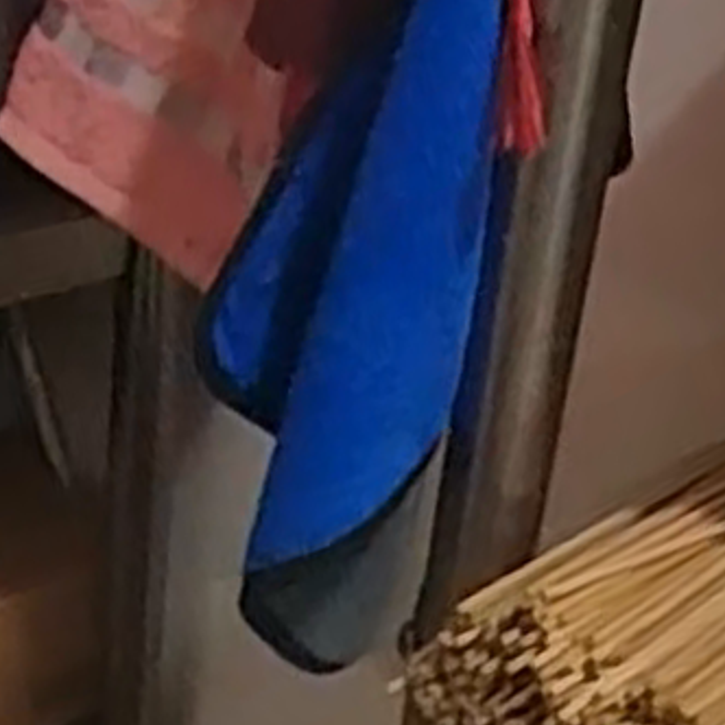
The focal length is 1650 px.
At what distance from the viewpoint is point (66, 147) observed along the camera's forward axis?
763mm

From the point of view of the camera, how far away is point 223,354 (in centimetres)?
54.6

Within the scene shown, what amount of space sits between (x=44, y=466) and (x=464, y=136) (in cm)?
61.2

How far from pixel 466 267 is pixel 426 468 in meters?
0.073

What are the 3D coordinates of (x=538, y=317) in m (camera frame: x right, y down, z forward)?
(0.054, -0.014, 0.505)

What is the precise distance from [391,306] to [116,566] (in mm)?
568

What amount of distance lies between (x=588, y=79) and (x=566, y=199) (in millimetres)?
39

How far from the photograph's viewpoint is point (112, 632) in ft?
3.480

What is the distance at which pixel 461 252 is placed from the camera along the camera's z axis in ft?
1.637

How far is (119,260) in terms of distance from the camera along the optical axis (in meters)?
0.850

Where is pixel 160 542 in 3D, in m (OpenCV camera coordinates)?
(-0.126, 0.112, 1.036)

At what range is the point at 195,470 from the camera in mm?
1007

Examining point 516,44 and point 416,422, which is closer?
point 516,44

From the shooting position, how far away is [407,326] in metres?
0.512

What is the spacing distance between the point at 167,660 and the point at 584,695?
0.647 metres

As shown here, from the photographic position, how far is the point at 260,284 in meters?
0.541

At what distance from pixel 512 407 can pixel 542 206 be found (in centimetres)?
7.3

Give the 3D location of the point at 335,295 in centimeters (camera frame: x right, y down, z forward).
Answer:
(-0.9, -2.1, 51.8)

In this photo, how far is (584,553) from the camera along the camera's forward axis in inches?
19.86
